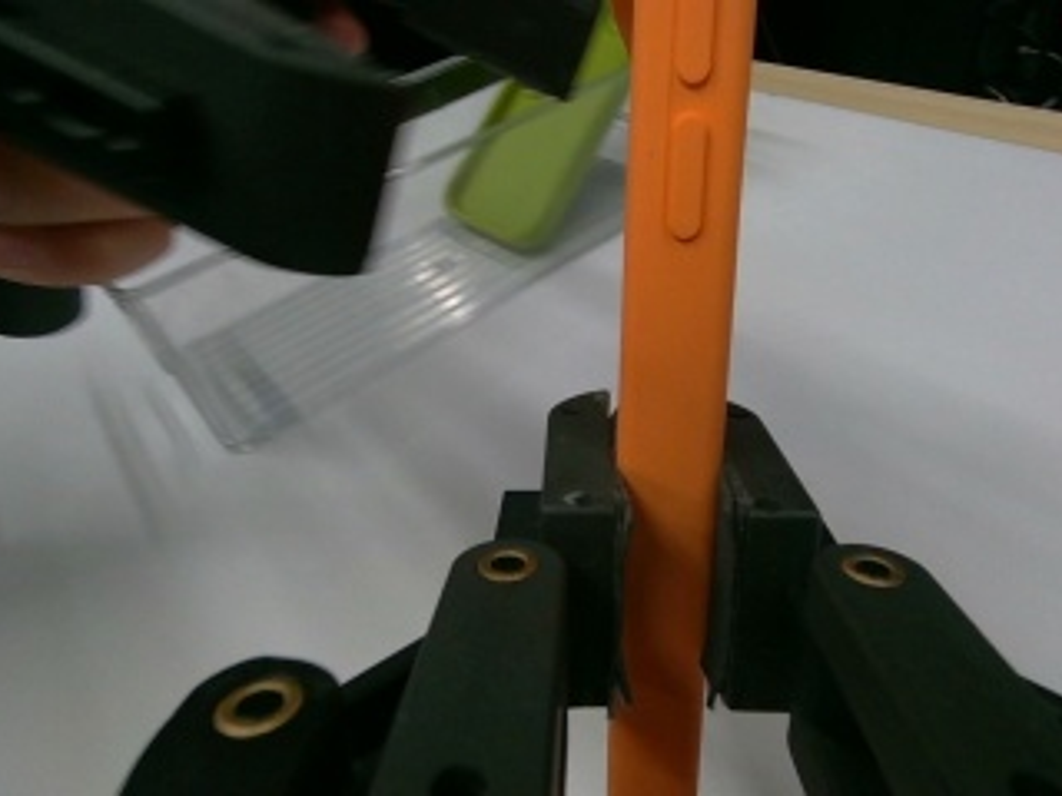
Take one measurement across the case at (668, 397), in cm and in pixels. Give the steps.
Actual size: about 1.1 cm
Edges: (620, 396), (726, 399)
Apparent size = sqrt((726 - 620)^2 + (399 - 396)^2) = 106 px
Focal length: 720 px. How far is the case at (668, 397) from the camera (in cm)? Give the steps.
Depth = focal length * actual size / apparent size = 720 * 1.1 / 106 = 7.5 cm
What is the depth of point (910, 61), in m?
1.27
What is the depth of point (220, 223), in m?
0.07
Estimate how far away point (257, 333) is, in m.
0.33
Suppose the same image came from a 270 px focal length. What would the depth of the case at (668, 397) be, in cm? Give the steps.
Depth = focal length * actual size / apparent size = 270 * 1.1 / 106 = 2.8 cm
